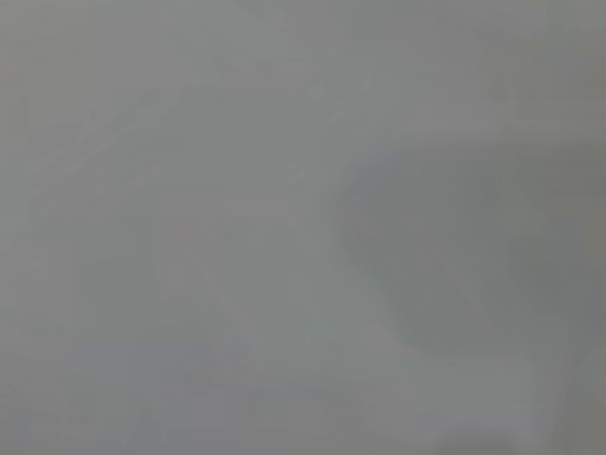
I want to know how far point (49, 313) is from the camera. About 48.2 centimeters
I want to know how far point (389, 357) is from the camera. About 46.7 centimeters
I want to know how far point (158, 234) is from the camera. About 49.3 centimeters
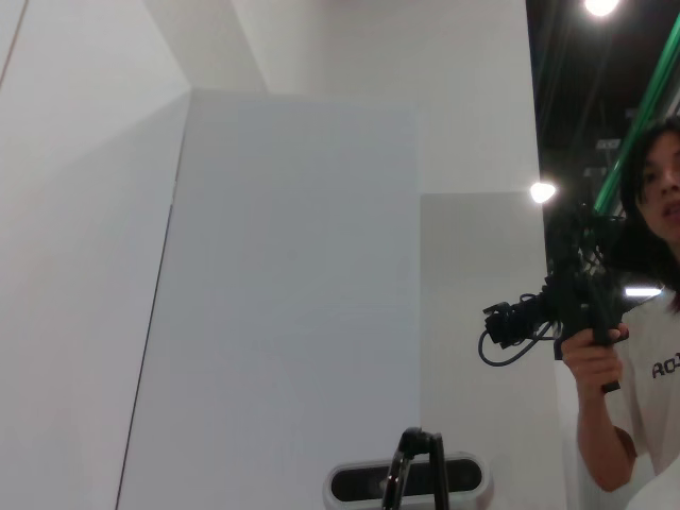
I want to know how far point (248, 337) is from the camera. About 90.2 centimeters
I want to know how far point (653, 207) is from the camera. About 104.1 centimeters
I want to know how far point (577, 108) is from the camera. About 417.4 centimeters
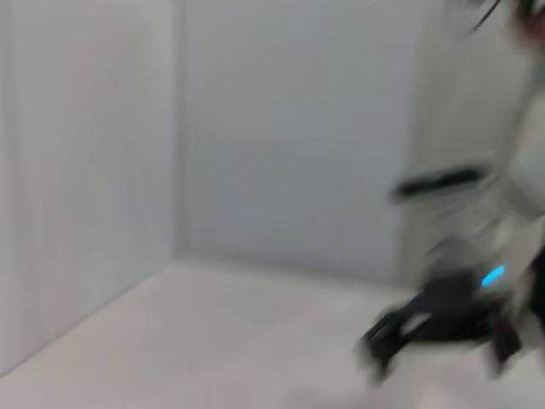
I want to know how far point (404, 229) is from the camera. About 85.9 centimeters
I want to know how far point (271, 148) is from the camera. About 86.0 centimeters
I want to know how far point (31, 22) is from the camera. About 55.5 centimeters
